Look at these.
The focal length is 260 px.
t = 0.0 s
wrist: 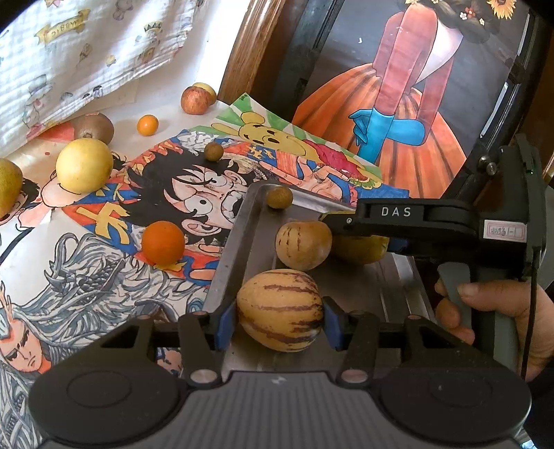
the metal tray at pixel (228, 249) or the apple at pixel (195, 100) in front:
The metal tray.
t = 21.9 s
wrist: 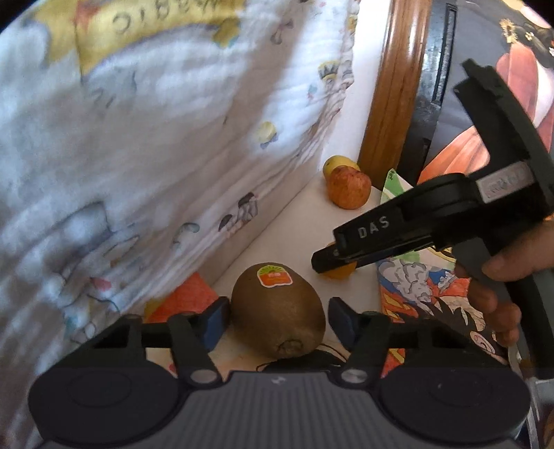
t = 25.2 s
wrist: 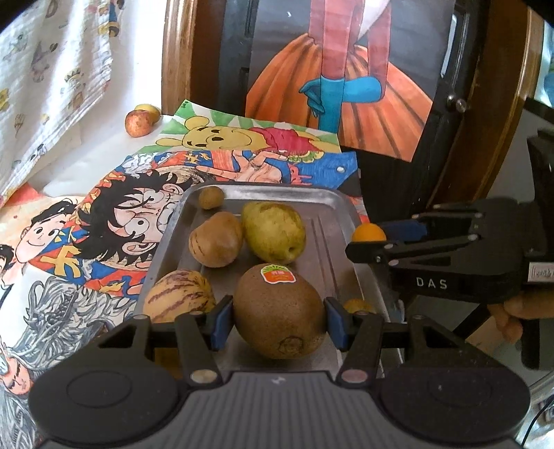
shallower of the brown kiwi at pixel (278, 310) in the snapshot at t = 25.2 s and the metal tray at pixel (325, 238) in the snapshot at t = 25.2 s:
The brown kiwi.
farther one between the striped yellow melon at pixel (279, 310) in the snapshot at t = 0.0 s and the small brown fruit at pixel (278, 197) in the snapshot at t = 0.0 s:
The small brown fruit.
